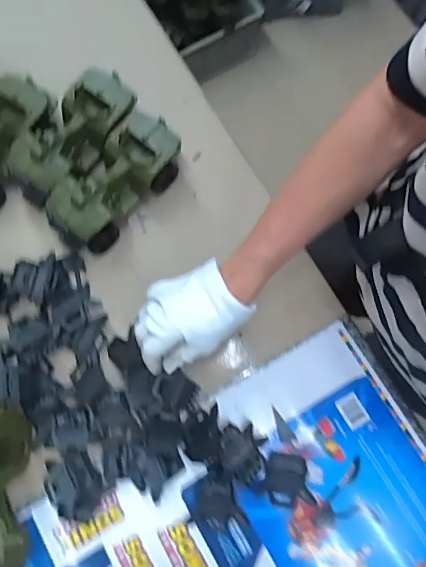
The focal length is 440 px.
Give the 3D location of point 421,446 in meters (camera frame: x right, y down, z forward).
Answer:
(0.243, 0.190, 0.509)

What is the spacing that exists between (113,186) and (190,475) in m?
0.355

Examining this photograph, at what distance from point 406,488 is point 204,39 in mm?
1214

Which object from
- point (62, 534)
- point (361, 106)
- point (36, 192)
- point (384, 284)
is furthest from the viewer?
point (36, 192)

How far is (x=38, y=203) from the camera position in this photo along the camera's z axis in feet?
1.827

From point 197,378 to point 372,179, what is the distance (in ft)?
0.969

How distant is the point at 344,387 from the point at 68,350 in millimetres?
337

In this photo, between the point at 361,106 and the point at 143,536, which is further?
the point at 143,536

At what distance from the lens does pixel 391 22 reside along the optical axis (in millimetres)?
1416

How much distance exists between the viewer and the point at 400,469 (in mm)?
511

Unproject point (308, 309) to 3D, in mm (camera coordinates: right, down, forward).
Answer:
(118, 32, 543)

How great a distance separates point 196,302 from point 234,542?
0.895ft

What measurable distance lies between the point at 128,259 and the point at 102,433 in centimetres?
21.6

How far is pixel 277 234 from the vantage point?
0.409 metres

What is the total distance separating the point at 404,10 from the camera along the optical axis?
4.783 feet

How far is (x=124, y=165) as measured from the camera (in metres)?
0.526

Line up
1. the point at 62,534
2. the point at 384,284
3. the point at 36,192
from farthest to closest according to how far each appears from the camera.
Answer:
1. the point at 36,192
2. the point at 62,534
3. the point at 384,284

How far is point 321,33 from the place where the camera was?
1.434 m

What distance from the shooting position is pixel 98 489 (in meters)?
0.489

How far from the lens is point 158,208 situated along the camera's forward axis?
578 mm

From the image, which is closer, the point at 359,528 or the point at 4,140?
the point at 359,528

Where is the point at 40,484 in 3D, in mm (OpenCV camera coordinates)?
(-198, 232, 504)

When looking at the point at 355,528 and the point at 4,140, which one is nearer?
the point at 355,528
